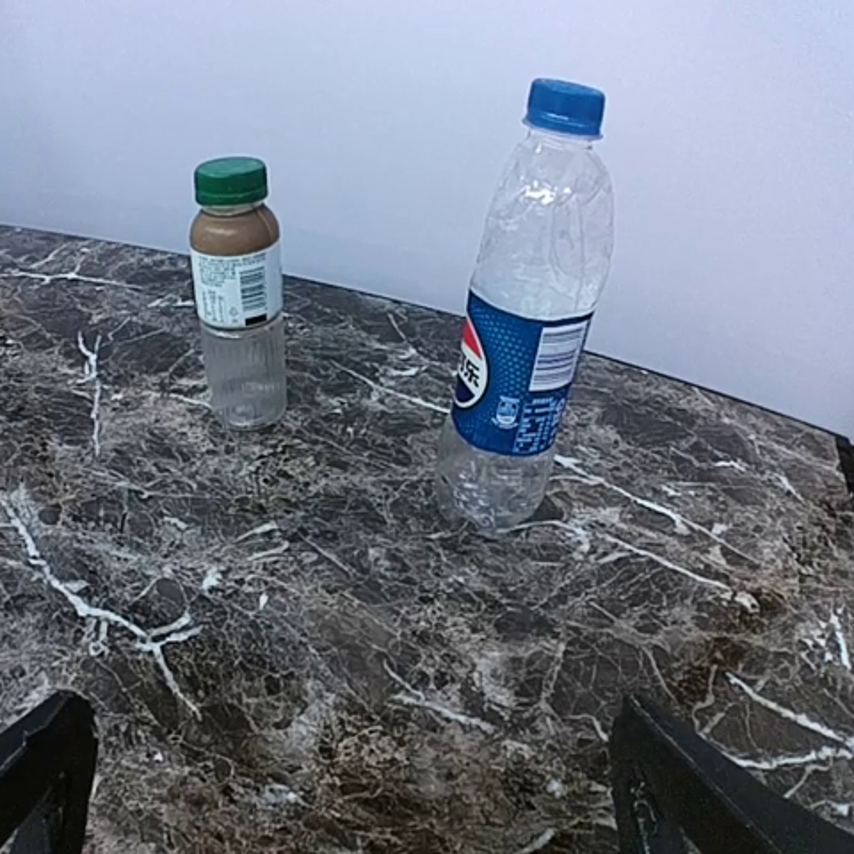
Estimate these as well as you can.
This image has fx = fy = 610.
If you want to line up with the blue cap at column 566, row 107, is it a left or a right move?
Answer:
right
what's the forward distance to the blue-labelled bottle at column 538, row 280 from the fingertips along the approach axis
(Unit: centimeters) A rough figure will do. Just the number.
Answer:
17
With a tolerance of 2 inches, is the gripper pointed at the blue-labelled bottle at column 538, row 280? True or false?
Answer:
false
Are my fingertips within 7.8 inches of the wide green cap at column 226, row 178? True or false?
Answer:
false
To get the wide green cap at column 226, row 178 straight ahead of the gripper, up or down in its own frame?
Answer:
up
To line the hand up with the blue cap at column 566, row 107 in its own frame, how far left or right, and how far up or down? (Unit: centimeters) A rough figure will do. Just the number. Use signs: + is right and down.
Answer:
(8, -11)
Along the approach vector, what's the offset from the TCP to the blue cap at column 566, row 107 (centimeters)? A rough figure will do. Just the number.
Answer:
17
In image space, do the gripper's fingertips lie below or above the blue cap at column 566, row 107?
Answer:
below
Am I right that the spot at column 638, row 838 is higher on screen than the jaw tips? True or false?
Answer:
false
